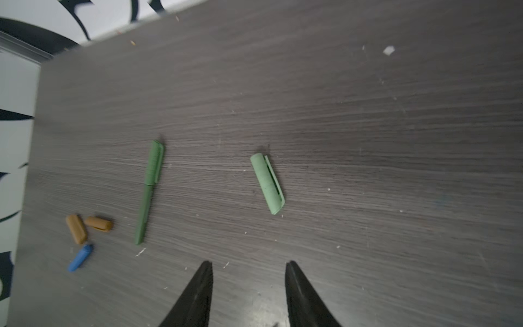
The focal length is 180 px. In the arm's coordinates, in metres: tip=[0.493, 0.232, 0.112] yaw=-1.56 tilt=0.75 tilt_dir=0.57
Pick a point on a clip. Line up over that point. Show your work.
Clip: pixel (267, 184)
Spot straight below the gripper: (290, 233)
Offset right in the image ≈ -0.019 m
Offset up in the image ≈ 0.045 m
Image right, in the arm's axes = (cos(yaw), sin(yaw)) = (cos(-1.56), sin(-1.56)) = (0.011, -1.000)
Image up, in the arm's axes = (-sin(yaw), cos(yaw)) = (1.000, 0.011)
Move = offset right * image right + offset up * image up = -0.019 * (0.011, -1.000) + 0.045 * (1.000, 0.011) = (0.045, 0.019) m
New position = tip + move = (0.493, 0.232) + (0.045, 0.019) = (0.538, 0.251) m
Length of the move = sqrt(0.045^2 + 0.019^2) = 0.049 m
Lined up before moving (within 0.02 m)? 0.049 >= 0.02, so no
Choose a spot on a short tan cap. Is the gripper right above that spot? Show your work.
Short tan cap: pixel (76, 229)
Spot straight below the gripper: (290, 233)
Offset right in the image ≈ -0.368 m
Offset up in the image ≈ -0.018 m (measured in the arm's xy plane; from this camera angle, the point appears above the landing spot)
Image right, in the arm's axes = (cos(yaw), sin(yaw)) = (cos(-1.56), sin(-1.56)) = (0.011, -1.000)
Image up, in the arm's axes = (-sin(yaw), cos(yaw)) = (1.000, 0.011)
Move = offset right * image right + offset up * image up = -0.368 * (0.011, -1.000) + (-0.018) * (1.000, 0.011) = (-0.022, 0.368) m
New position = tip + move = (0.493, 0.232) + (-0.022, 0.368) = (0.471, 0.600) m
Length of the move = sqrt((-0.022)^2 + 0.368^2) = 0.369 m
Lined up (within 0.02 m)? 0.369 >= 0.02, so no
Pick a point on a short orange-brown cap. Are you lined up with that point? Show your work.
Short orange-brown cap: pixel (99, 223)
Spot straight below the gripper: (290, 233)
Offset right in the image ≈ -0.299 m
Offset up in the image ≈ -0.006 m (measured in the arm's xy plane; from this camera angle, the point appears above the landing spot)
Image right, in the arm's axes = (cos(yaw), sin(yaw)) = (cos(-1.56), sin(-1.56)) = (0.011, -1.000)
Image up, in the arm's axes = (-sin(yaw), cos(yaw)) = (1.000, 0.011)
Move = offset right * image right + offset up * image up = -0.299 * (0.011, -1.000) + (-0.006) * (1.000, 0.011) = (-0.009, 0.299) m
New position = tip + move = (0.493, 0.232) + (-0.009, 0.299) = (0.484, 0.531) m
Length of the move = sqrt((-0.009)^2 + 0.299^2) = 0.299 m
Lined up (within 0.02 m)? 0.299 >= 0.02, so no
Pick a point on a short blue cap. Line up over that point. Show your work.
Short blue cap: pixel (79, 257)
Spot straight below the gripper: (290, 233)
Offset right in the image ≈ -0.350 m
Offset up in the image ≈ -0.060 m
Image right, in the arm's axes = (cos(yaw), sin(yaw)) = (cos(-1.56), sin(-1.56)) = (0.011, -1.000)
Image up, in the arm's axes = (-sin(yaw), cos(yaw)) = (1.000, 0.011)
Move = offset right * image right + offset up * image up = -0.350 * (0.011, -1.000) + (-0.060) * (1.000, 0.011) = (-0.064, 0.349) m
New position = tip + move = (0.493, 0.232) + (-0.064, 0.349) = (0.429, 0.581) m
Length of the move = sqrt((-0.064)^2 + 0.349^2) = 0.355 m
Lined up before moving (within 0.02 m)? 0.355 >= 0.02, so no
